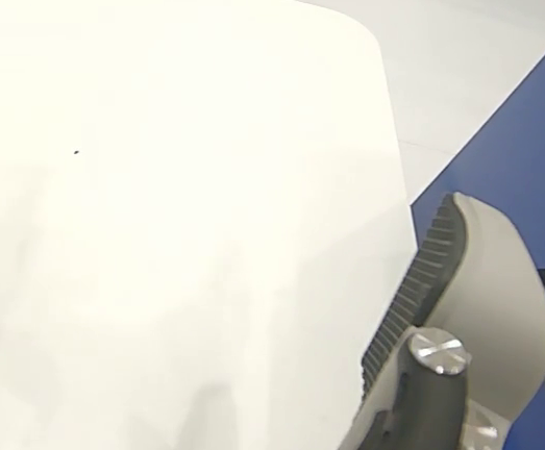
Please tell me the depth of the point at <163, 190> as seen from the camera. Approximately 0.317 meters.
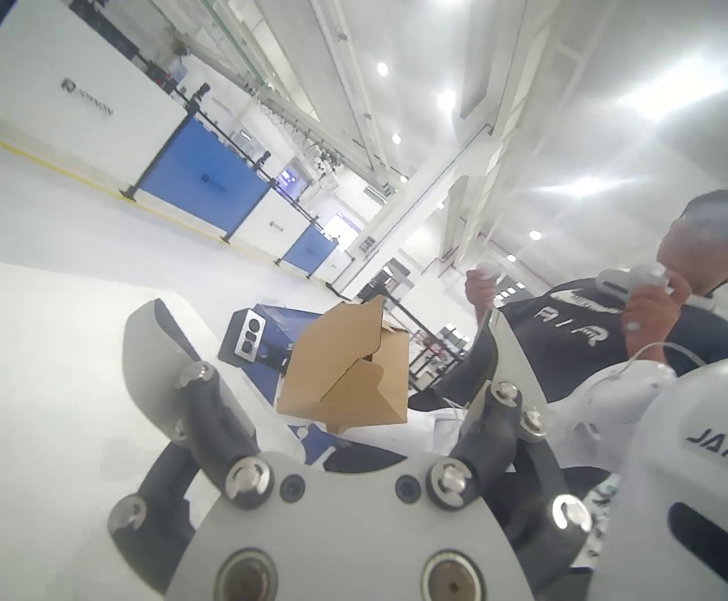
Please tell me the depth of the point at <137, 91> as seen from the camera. Approximately 2.227 meters.
